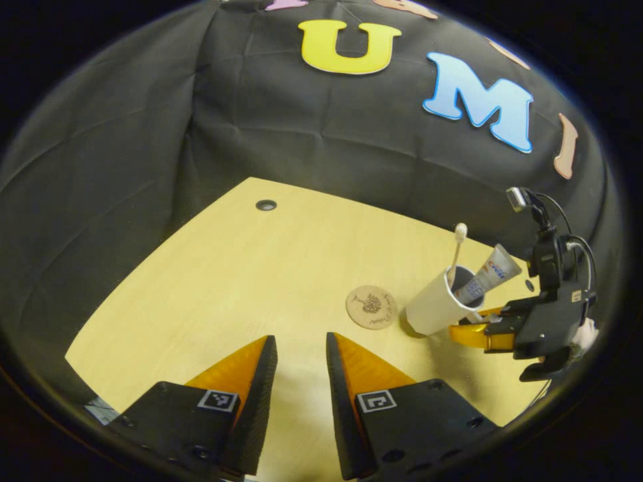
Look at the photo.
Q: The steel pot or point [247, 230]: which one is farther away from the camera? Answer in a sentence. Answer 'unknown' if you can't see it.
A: unknown
Q: Where in the image do you see a white cup, and how far from the camera (in meters)? Answer 'unknown' if you can't see it.
A: [434, 309], 0.281 m
Q: Depth estimate for point [216, 300], please. Answer in a sentence.
A: The distance between the camera and point [216, 300] comes out to 0.334 m.
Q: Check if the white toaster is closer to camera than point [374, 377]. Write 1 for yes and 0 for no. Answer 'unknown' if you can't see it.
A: unknown
Q: Depth ordering question: the round coaster in front of point [260, 181] relative to the camera? Write 1 for yes and 0 for no. Answer 'unknown' if you can't see it.
A: 1
Q: Tell me whether point [303, 233] is closer to the camera than point [140, 323]. Write 1 for yes and 0 for no.
A: 0
